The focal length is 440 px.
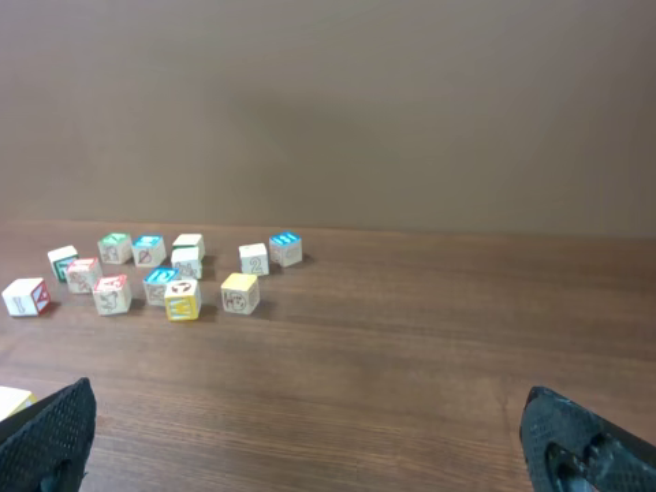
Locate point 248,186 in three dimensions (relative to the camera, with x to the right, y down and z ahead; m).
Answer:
(-0.117, -0.087, 0.642)

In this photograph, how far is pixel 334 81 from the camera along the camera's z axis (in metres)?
0.558

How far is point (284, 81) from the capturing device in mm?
567

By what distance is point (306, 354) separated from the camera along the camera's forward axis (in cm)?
39.2

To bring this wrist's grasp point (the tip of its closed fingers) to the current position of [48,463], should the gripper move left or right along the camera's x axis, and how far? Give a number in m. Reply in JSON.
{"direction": "left", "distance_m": 0.046}

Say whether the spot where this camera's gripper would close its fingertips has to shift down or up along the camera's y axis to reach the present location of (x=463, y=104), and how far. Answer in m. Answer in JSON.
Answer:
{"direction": "up", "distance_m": 0.208}

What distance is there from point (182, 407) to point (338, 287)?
8.49 inches

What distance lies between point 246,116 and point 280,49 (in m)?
0.098

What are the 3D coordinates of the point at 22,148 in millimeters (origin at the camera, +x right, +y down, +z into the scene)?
(-479, -154, 669)

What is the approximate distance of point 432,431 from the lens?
1.033 ft

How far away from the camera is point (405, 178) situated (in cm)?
60.1

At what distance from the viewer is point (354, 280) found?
0.508 metres

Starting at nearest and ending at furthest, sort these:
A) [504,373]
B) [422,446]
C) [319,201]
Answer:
[422,446] → [504,373] → [319,201]

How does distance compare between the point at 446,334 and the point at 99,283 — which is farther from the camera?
the point at 99,283

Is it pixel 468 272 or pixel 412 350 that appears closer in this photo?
pixel 412 350

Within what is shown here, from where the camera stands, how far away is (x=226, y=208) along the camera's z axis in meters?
0.664

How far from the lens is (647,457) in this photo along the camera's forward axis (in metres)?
0.066

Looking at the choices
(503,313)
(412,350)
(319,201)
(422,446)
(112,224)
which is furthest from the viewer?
(112,224)

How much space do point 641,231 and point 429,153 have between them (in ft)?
0.947

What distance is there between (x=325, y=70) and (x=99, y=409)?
446 millimetres

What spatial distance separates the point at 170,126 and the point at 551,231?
1.780 feet

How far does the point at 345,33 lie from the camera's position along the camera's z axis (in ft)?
1.746

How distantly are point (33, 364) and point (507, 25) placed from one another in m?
0.601

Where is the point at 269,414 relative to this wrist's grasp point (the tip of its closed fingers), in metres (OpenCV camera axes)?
(-0.039, 0.092, 0.236)

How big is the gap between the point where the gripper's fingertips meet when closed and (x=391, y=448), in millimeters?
236

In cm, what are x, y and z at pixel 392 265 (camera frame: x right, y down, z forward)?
(7.7, 2.4, 53.6)

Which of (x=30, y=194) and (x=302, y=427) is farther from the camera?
(x=30, y=194)
